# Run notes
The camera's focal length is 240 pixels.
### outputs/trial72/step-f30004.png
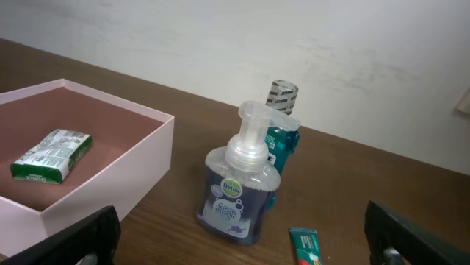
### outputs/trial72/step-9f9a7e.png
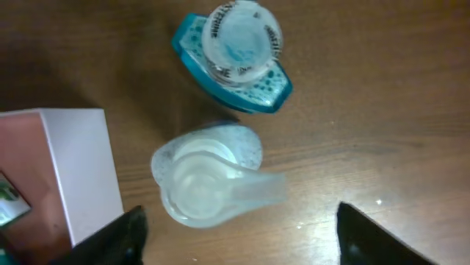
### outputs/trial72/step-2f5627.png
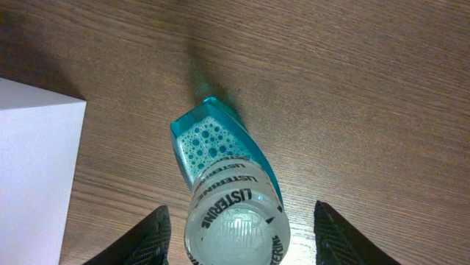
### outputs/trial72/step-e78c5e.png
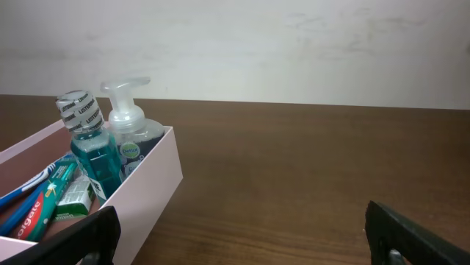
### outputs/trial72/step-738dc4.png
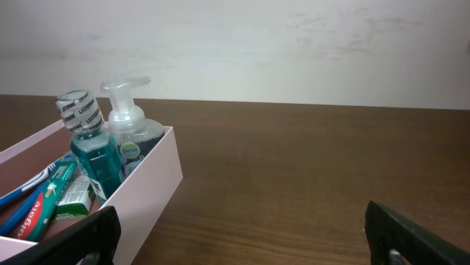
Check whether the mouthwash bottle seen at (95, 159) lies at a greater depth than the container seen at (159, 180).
No
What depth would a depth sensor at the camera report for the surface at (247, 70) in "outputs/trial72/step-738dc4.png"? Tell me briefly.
About 594 mm.
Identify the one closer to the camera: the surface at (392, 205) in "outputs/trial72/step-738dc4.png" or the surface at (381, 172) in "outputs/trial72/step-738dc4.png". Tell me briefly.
Looks like the surface at (392, 205) in "outputs/trial72/step-738dc4.png".
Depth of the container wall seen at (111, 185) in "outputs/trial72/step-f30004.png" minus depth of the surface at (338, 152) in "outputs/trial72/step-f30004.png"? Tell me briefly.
Around -305 mm, I think.
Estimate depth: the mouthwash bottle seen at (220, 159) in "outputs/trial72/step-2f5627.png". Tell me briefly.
Looks like 91 mm.
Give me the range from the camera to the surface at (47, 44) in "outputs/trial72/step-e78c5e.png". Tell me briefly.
Maybe 671 mm.
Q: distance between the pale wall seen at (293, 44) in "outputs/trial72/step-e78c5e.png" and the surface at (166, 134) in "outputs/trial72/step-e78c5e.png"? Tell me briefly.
Roughly 380 mm.
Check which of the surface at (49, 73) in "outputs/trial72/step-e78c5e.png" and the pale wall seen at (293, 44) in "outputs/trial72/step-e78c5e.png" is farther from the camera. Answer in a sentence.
The surface at (49, 73) in "outputs/trial72/step-e78c5e.png" lies farther out.
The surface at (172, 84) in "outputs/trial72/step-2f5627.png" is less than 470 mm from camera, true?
Yes
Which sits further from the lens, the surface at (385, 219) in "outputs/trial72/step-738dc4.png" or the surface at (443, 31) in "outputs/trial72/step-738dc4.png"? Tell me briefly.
The surface at (443, 31) in "outputs/trial72/step-738dc4.png", by depth.
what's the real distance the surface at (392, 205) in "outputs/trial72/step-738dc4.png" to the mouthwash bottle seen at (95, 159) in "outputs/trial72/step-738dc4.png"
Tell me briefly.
Somewhere around 357 mm.
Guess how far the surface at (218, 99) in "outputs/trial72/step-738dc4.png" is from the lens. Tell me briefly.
Roughly 652 mm from the viewpoint.
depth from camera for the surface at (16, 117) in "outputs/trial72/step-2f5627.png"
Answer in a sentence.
That's 149 mm.
